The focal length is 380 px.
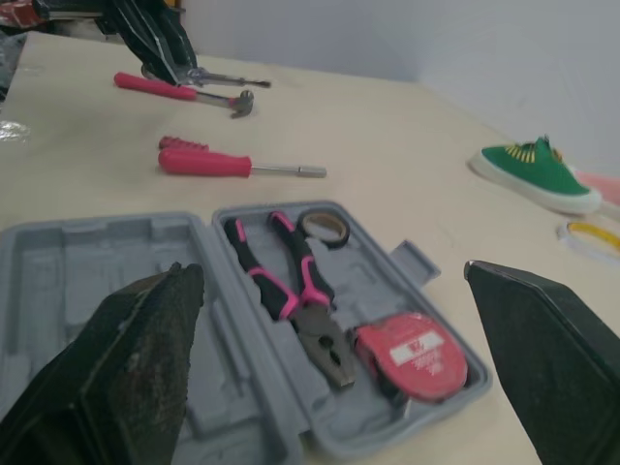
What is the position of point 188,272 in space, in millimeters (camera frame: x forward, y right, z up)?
(89, -29, -9)

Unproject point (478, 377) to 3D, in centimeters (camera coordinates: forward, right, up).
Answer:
(21.9, 9.8, -8.3)

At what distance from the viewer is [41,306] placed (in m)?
0.205

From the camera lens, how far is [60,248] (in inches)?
9.54

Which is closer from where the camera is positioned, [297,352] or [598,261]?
[297,352]

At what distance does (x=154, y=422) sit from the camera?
0.211ft

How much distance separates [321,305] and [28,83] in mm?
472

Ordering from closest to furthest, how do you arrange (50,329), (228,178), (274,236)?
(50,329)
(274,236)
(228,178)

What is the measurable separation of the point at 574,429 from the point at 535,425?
1.1 centimetres

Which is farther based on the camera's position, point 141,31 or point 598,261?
point 598,261

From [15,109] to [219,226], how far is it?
0.300 meters

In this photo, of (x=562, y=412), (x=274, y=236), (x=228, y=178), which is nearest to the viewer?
(x=562, y=412)

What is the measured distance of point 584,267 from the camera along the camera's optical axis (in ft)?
1.279

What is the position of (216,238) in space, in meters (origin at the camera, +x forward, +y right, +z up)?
(0.270, -0.067, -0.002)

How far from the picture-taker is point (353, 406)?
0.636 ft

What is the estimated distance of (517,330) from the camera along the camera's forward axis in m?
0.076

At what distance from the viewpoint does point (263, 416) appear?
0.590 feet

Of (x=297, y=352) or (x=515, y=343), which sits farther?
(x=297, y=352)

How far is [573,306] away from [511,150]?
0.537 metres

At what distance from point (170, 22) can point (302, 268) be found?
17.4 cm

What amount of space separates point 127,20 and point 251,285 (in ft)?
0.565

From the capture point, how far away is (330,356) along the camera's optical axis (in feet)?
0.697

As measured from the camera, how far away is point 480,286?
93 millimetres
